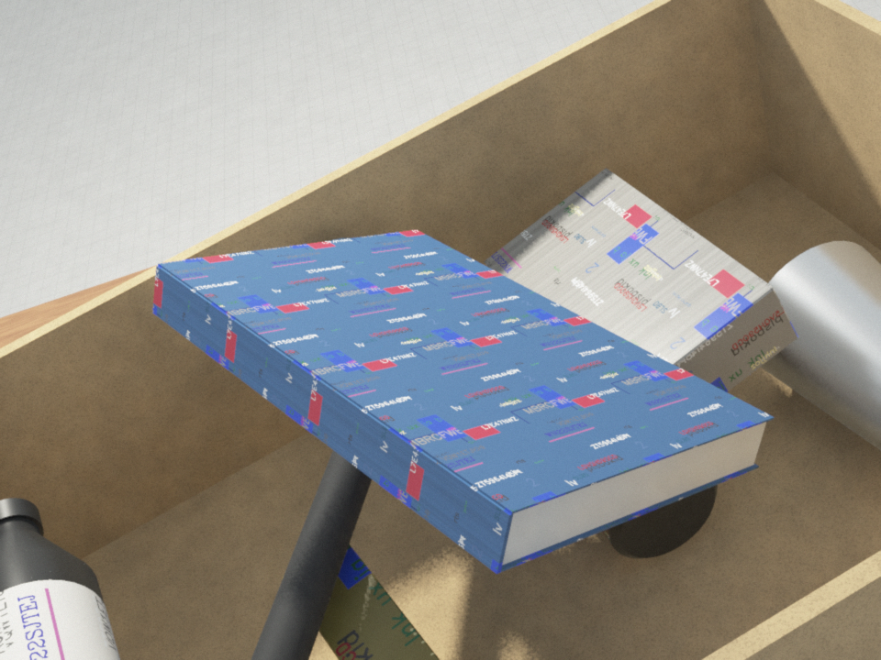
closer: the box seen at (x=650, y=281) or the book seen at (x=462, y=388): the book
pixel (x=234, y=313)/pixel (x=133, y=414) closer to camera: pixel (x=234, y=313)
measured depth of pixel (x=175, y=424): 761 millimetres
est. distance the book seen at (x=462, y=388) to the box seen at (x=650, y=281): 172 millimetres
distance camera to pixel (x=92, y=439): 741 millimetres
